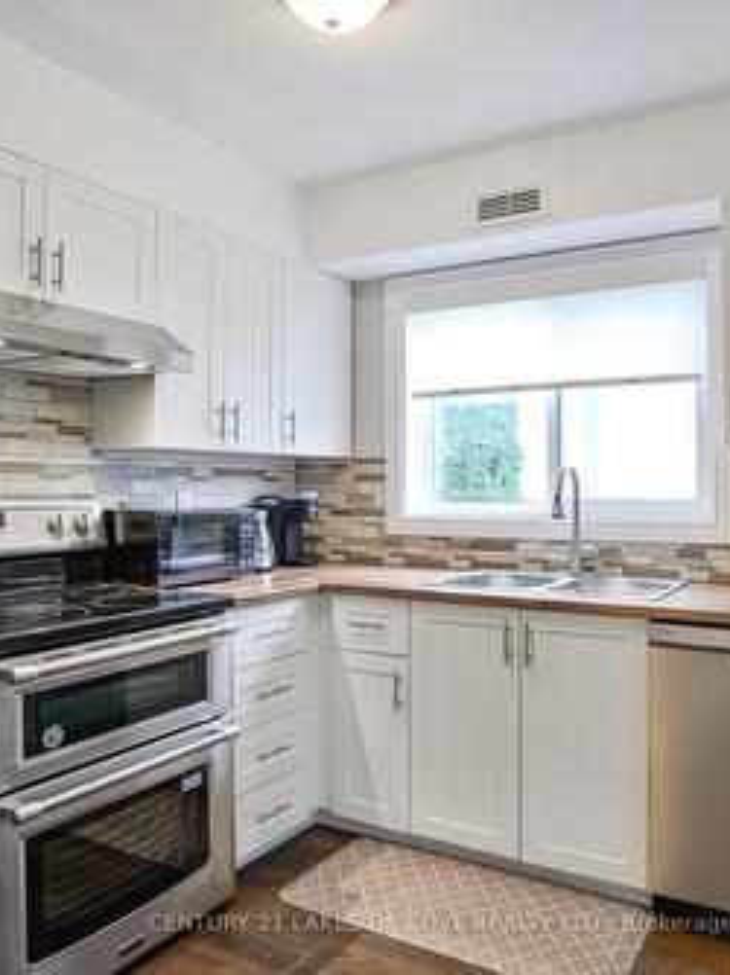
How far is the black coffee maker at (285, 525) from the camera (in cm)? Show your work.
Opposite edges: (285, 495), (285, 565)
True size ≈ 31.9 cm
Size in the image = 565 − 495 = 70 px
Focal length ≈ 770 px
Distance = focal length × true size / size in the image = 770 × 31.9 / 70 = 350.9 cm
